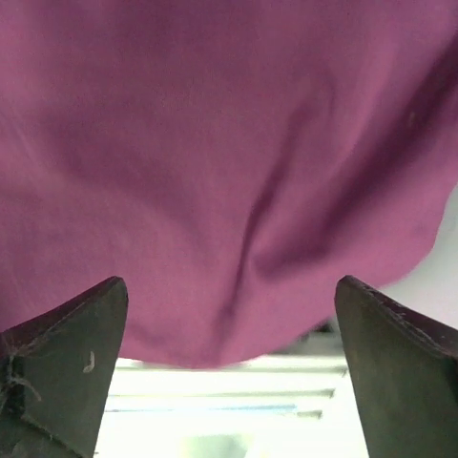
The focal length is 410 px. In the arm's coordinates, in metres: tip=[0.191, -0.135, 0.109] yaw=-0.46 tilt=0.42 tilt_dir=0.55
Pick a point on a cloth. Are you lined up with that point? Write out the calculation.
Cloth: pixel (202, 148)
Going straight down, the gripper lands at: (189, 174)
Gap right in the image ≈ 0.008 m
Gap up in the image ≈ 0.015 m
Image right, in the arm's axes = (cos(yaw), sin(yaw)) = (cos(-0.46), sin(-0.46)) = (0.896, -0.444)
Image up, in the arm's axes = (-sin(yaw), cos(yaw)) = (0.444, 0.896)
Move = gap right × image right + gap up × image up = 0.008 × (0.896, -0.444) + 0.015 × (0.444, 0.896) = (0.014, 0.010) m
New position = tip + move = (0.191, -0.135) + (0.014, 0.010) = (0.205, -0.125) m
Distance to move = √(0.014² + 0.010²) = 0.017 m
Lined up (within 0.02 m)? 0.017 < 0.02, so yes
